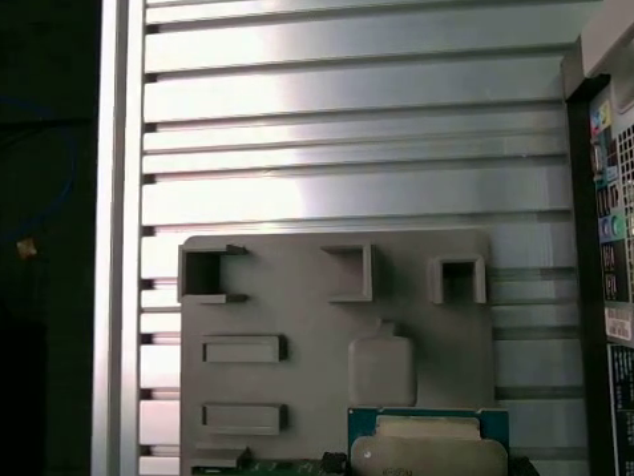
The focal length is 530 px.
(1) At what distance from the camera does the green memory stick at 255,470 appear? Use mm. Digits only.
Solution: 352
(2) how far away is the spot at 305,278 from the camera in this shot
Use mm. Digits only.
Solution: 372
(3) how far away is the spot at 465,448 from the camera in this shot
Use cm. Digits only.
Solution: 12.6
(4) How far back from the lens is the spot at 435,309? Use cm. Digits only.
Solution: 35.6
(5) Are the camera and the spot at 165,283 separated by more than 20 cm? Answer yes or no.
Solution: Yes.
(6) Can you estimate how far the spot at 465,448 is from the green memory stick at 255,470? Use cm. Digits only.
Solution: 25.9
